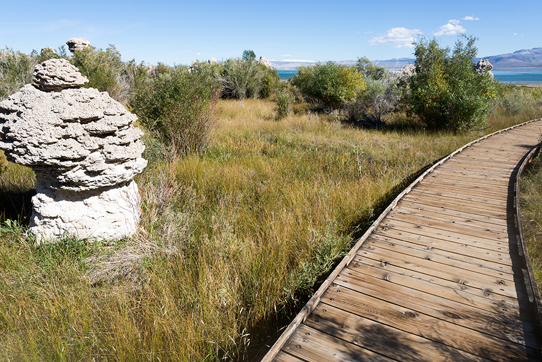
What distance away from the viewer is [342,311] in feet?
8.38

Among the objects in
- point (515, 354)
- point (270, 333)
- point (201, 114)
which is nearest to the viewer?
point (515, 354)

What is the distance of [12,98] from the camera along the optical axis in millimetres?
3392

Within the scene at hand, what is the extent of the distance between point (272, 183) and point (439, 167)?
4.18 metres

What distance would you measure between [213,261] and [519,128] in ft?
44.5

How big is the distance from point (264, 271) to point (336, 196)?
2184 millimetres

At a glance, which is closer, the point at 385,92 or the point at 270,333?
the point at 270,333

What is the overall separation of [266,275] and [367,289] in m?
0.95

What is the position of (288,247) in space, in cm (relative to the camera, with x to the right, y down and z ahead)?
(20, 76, 348)

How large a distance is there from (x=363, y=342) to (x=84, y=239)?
308cm

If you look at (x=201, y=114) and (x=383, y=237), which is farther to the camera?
(x=201, y=114)

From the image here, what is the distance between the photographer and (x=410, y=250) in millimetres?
3503

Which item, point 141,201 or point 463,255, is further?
point 141,201

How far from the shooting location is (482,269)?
3.09 m

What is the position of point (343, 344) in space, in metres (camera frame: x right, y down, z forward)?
(0.52, 1.18, 2.20)

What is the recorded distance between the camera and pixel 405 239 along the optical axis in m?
3.74

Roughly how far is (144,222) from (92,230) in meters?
0.61

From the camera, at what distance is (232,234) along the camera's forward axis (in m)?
3.40

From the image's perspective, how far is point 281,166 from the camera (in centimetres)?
619

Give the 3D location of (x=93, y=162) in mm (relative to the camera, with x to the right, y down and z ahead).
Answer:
(-1958, -202, 3369)

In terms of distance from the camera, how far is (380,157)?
7796 mm

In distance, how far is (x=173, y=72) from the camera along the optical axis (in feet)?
26.4

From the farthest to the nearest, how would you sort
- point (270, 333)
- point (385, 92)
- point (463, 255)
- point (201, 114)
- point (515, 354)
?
point (385, 92), point (201, 114), point (463, 255), point (270, 333), point (515, 354)
